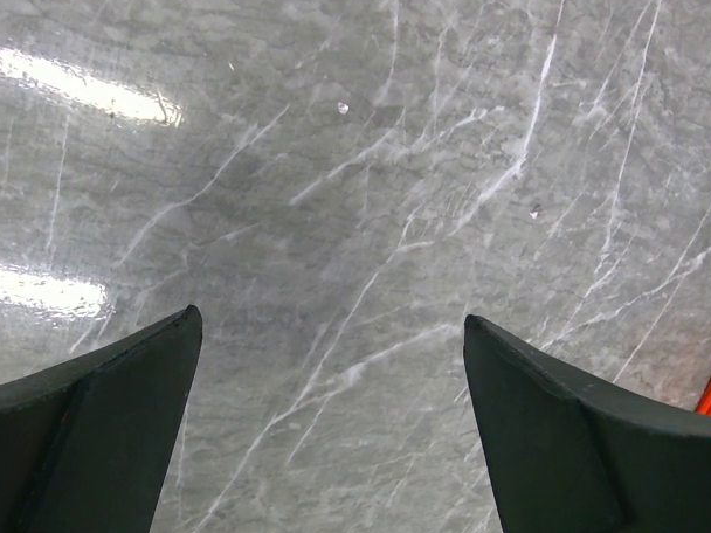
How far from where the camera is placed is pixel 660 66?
377 mm

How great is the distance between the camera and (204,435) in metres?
0.294

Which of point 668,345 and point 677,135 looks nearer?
point 677,135

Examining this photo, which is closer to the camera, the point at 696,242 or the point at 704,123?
the point at 704,123

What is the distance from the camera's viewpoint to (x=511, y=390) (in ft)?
0.348

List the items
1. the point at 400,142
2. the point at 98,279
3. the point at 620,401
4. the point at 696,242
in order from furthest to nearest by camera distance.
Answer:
the point at 696,242 > the point at 400,142 > the point at 98,279 > the point at 620,401

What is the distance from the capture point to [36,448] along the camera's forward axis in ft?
0.236

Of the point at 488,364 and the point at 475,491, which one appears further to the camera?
the point at 475,491

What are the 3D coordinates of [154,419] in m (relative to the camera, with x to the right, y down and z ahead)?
(-0.051, 0.039, 0.114)

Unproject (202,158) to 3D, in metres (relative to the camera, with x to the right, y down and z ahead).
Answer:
(-0.085, -0.060, 0.254)

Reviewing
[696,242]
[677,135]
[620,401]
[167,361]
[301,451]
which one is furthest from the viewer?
[696,242]

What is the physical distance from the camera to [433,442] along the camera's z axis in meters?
0.376

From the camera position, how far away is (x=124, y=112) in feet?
0.768

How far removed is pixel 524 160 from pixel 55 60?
301 mm

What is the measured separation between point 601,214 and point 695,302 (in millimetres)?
188

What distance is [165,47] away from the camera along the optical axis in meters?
0.234

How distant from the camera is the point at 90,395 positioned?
0.283 ft

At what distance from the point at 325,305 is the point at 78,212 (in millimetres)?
154

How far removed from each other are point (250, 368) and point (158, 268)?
8.8 cm

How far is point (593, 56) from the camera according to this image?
0.347m

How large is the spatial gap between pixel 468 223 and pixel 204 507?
0.272m

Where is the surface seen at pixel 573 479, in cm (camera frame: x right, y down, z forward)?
(3.7, 3.6, 7.7)

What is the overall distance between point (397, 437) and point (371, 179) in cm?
20.2
